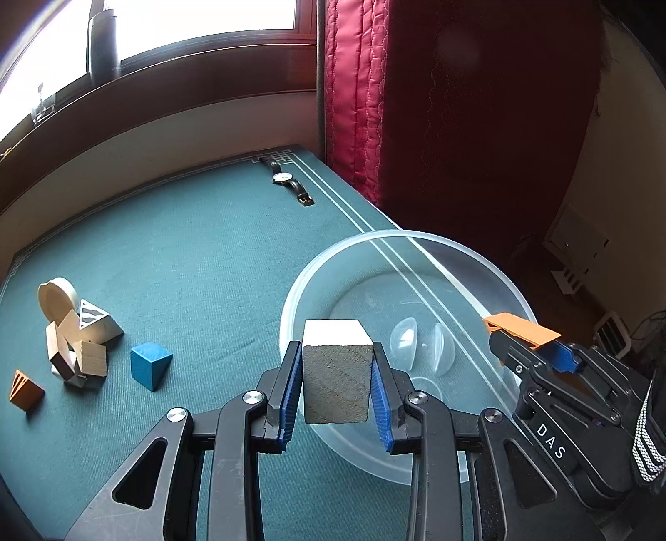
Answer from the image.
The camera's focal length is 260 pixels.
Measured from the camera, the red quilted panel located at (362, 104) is 30.0 cm away.
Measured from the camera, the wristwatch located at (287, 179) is 36.6 cm away.
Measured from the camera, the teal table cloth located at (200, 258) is 25.6 cm away.
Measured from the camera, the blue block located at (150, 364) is 15.3 cm away.
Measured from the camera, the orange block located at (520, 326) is 14.2 cm away.
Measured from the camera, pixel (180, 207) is 32.4 cm away.
